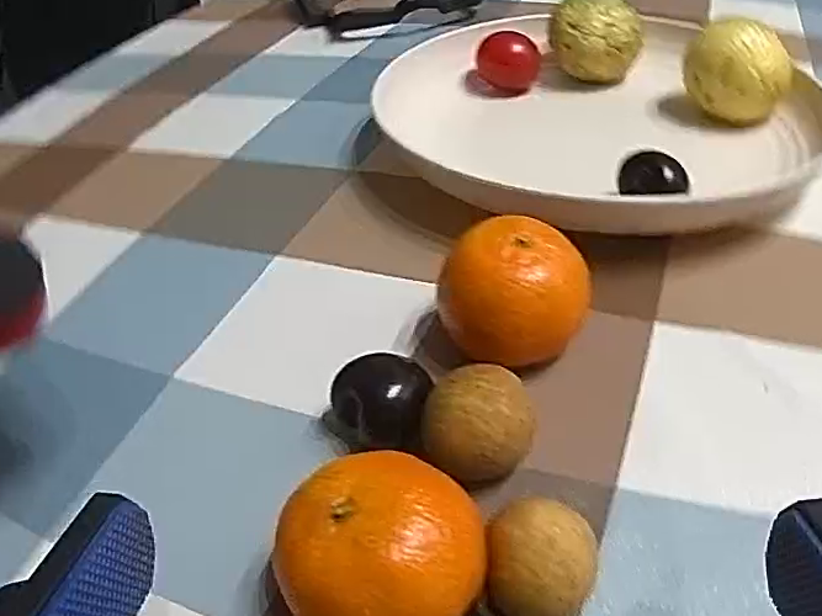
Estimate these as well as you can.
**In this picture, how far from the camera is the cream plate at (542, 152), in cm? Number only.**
32.0

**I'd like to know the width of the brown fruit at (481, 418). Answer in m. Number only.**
0.027

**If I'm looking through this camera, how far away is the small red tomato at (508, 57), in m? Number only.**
0.356

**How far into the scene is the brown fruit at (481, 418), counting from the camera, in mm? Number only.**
175

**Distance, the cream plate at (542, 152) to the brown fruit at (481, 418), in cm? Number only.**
17.5

